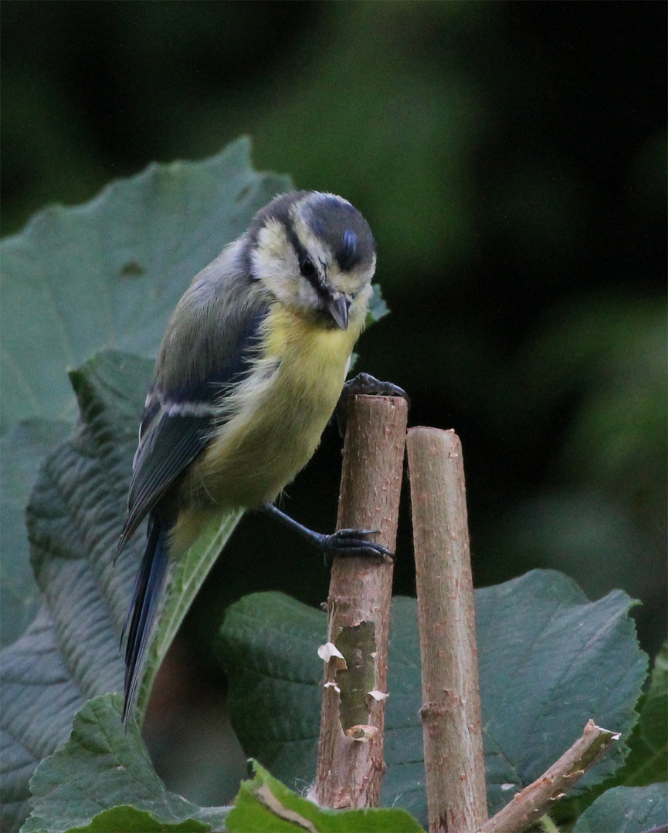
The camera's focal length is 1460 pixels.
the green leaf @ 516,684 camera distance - 266 millimeters
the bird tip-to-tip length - 128 millimeters
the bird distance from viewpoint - 329 millimeters
